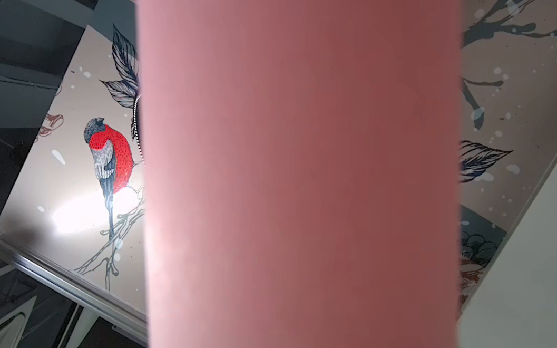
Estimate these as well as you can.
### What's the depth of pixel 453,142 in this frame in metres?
approx. 0.064 m

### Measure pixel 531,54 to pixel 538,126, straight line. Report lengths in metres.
approx. 0.135 m

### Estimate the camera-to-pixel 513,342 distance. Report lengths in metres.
approx. 0.539 m

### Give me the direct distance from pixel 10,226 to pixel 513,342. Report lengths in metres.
approx. 0.997 m

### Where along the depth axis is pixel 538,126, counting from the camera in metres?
approx. 0.711 m

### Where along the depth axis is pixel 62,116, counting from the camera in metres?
approx. 0.770 m

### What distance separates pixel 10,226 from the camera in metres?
approx. 0.795 m

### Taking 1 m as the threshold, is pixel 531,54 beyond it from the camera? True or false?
false

